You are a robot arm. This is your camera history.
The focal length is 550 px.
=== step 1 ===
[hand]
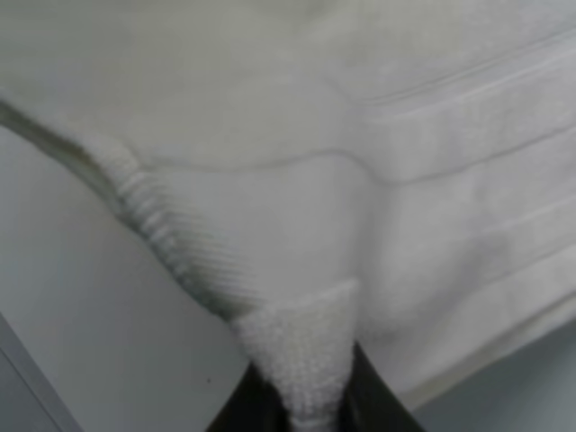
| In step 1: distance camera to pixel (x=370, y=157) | 23.1 centimetres |
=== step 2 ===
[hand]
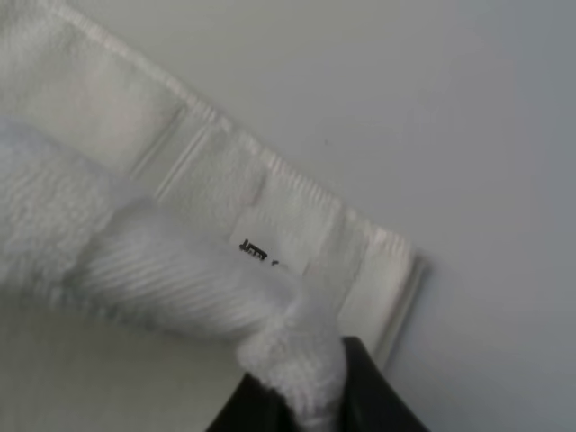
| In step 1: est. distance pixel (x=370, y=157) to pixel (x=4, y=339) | 18.7 centimetres |
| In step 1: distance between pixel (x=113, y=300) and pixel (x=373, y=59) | 15.7 centimetres |
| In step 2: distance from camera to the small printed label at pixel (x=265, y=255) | 19.4 centimetres |
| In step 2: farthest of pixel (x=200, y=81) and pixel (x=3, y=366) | pixel (x=200, y=81) |
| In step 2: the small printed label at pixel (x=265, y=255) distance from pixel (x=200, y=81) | 6.9 centimetres |
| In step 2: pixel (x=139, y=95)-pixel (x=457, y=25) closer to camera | pixel (x=139, y=95) |
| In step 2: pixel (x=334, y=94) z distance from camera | 21.9 centimetres |
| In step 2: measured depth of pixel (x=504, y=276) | 22.1 centimetres |
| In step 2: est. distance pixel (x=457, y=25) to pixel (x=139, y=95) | 14.4 centimetres |
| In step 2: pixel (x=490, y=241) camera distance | 22.3 centimetres |
